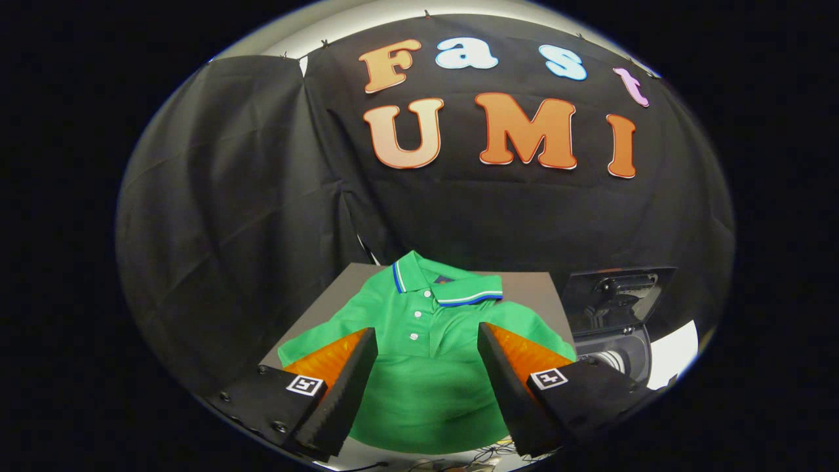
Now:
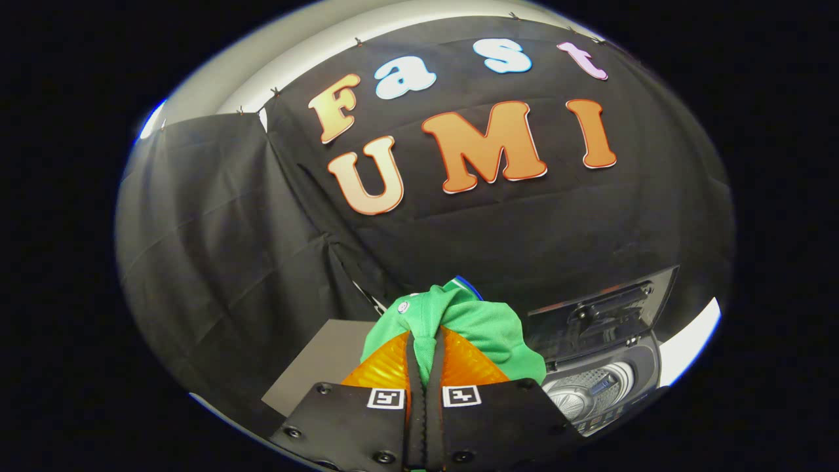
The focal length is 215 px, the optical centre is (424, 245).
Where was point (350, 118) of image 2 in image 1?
[402, 75]
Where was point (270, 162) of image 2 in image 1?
[301, 102]
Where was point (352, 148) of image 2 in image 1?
[396, 102]
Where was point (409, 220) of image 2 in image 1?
[435, 180]
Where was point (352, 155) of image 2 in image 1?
[395, 108]
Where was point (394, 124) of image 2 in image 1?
[446, 91]
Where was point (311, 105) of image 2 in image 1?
[362, 58]
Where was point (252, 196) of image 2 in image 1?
[275, 130]
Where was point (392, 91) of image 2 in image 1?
[452, 62]
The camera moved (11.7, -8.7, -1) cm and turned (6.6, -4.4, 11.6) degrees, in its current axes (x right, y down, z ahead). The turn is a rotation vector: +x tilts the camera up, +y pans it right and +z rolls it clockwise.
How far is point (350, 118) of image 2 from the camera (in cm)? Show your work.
In image 1: (402, 75)
Lens distortion: too large to triangulate
Depth by eye ≈ 67.7 cm
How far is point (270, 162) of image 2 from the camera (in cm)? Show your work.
In image 1: (301, 102)
Lens distortion: too large to triangulate
Depth by eye ≈ 76.4 cm
